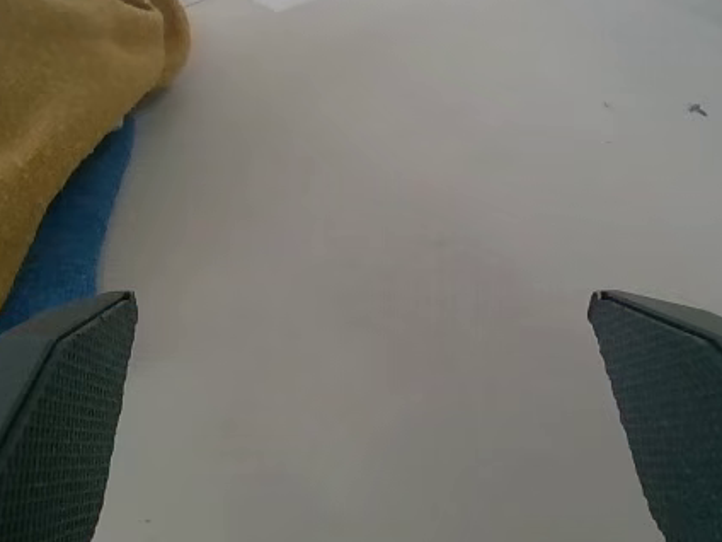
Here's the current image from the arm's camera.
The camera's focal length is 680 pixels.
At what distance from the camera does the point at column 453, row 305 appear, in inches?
It's about 7.6in away.
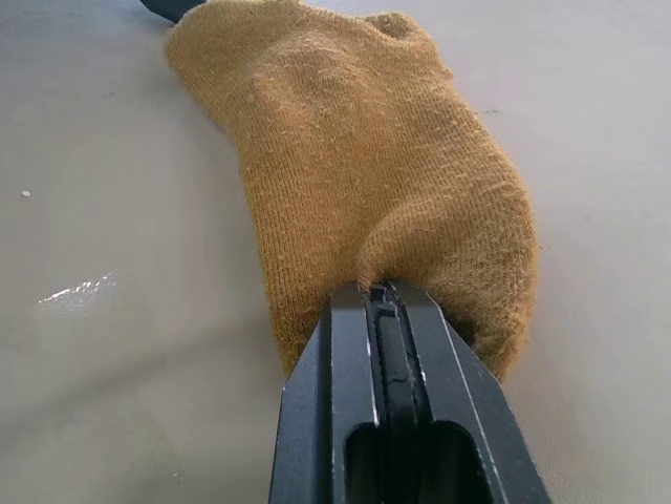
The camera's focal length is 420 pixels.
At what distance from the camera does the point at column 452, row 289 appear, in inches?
It's about 3.7in away.
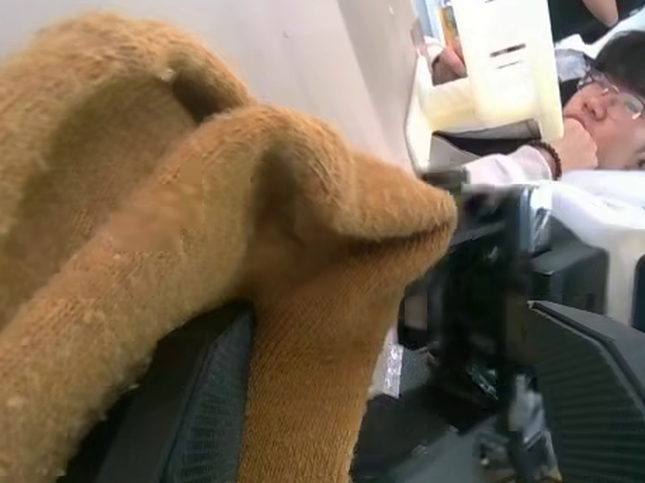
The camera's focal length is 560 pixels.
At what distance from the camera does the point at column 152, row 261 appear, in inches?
It's about 2.7in away.
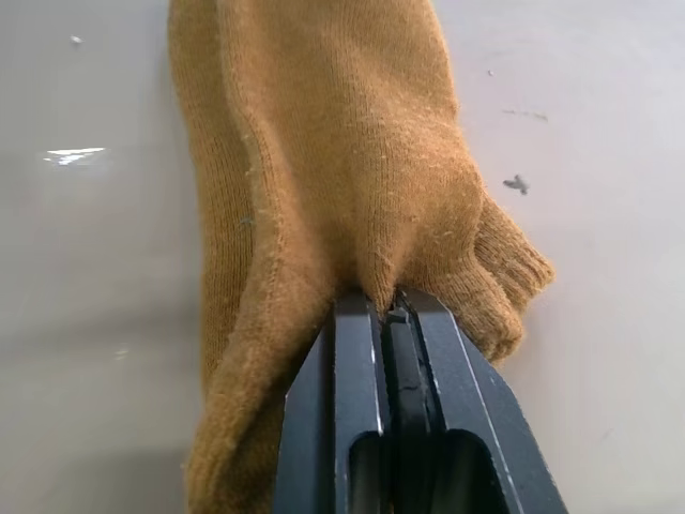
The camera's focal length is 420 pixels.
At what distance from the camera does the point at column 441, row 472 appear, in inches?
It's about 2.4in away.
